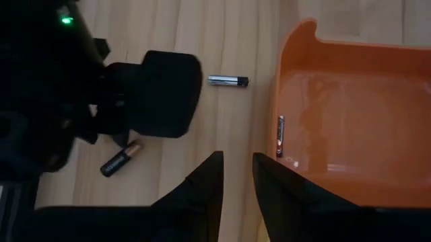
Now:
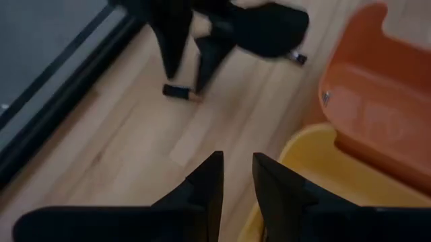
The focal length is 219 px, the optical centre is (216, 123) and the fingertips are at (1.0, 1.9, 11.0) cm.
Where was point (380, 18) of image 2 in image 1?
[313, 30]
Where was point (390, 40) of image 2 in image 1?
[328, 44]
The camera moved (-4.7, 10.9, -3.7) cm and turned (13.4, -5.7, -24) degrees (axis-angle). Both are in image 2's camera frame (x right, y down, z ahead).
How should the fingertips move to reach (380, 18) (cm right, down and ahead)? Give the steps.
In image 1: (313, 30)
Lens distortion: small
Without the rotation = (313, 30) rotated by (-13.4, 5.7, 24) degrees = (354, 132)
Parallax in y = 132 - 18 = 114 px
Pixels from centre = 132 - 123 = 9 px
Depth = (focal length * move down - pixels from centre * move ahead) / parallax = (219 * 10.9 - 9 * (-3.7)) / 114 = (2387.1 - (-33.3)) / 114 = 2420.4 / 114 = 21.2 cm
Right of the camera ≈ 16.1 cm
Down from the camera ≈ -10.3 cm
From the fingertips = (right, down, depth) - fingertips = (16.1, -10.3, 21.2) - (1.0, 1.9, 11.0) = (15.1, -12.2, 10.2) cm
Between the fingers? no
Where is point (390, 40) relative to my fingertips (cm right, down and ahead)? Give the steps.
In image 1: (328, 44)
Lens distortion: small
Without the rotation = (328, 44) rotated by (-13.4, 5.7, 24) degrees = (366, 151)
Parallax in y = 151 - 40 = 111 px
Pixels from centre = 151 - 123 = 28 px
Depth = (focal length * move down - pixels from centre * move ahead) / parallax = (219 * 10.9 - 28 * (-3.7)) / 111 = (2387.1 - (-103.6)) / 111 = 2490.7 / 111 = 22.4 cm
Right of the camera ≈ 18.1 cm
Down from the camera ≈ -8.6 cm
From the fingertips = (right, down, depth) - fingertips = (18.1, -8.6, 22.4) - (1.0, 1.9, 11.0) = (17.1, -10.5, 11.4) cm
Between the fingers? no
